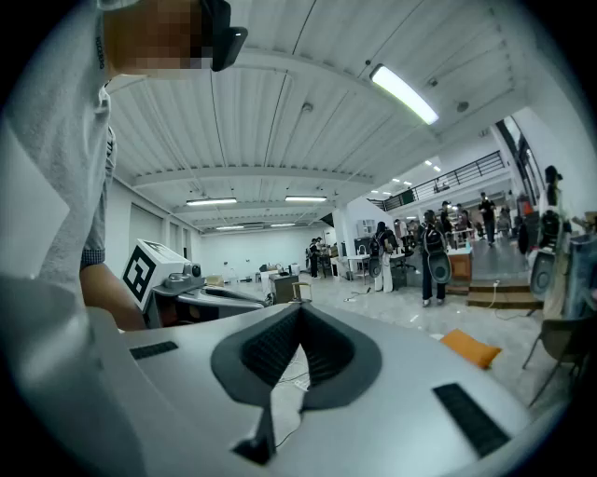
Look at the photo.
In the depth comparison of point [375, 288] and point [352, 222], the closer one is point [375, 288].
Seen from the camera, point [235, 251] lies at a depth of 15 feet.
In this photo, of point [210, 187] and point [234, 157], the one closer to the camera is point [234, 157].
Relative to the camera, point [247, 235] sits at a depth of 15 feet.
Measured from the camera, point [418, 311] is 5 feet away.
A straight line from point [210, 187] to point [418, 311] would be 15 feet long.
